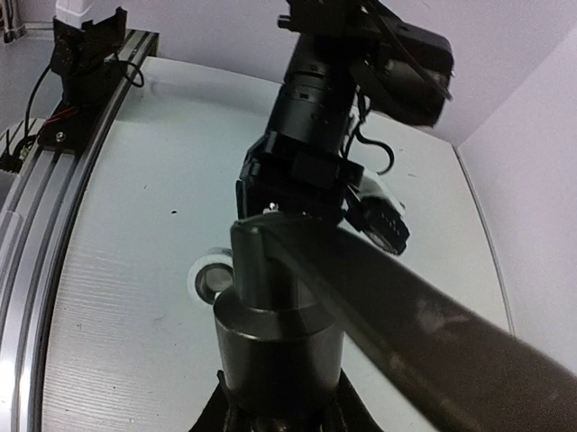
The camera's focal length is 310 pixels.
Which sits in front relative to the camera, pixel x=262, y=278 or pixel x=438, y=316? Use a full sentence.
Weighing pixel x=262, y=278 against pixel x=438, y=316 for camera distance, the nearer is pixel x=438, y=316.

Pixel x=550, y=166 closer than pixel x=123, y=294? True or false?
False.

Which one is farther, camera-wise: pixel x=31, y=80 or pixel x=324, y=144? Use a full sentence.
In terms of distance to the camera, between pixel x=31, y=80 and pixel x=324, y=144 the larger belongs to pixel x=31, y=80.

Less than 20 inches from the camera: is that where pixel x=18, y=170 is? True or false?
True.

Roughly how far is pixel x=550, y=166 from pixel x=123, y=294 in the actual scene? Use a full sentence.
Measured in 3D, the distance from pixel x=550, y=166 to pixel x=123, y=294 is 29.3 inches.

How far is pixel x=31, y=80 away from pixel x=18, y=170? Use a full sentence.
Measured in 3D, the distance from pixel x=31, y=80 to pixel x=18, y=170 is 7.5 inches.

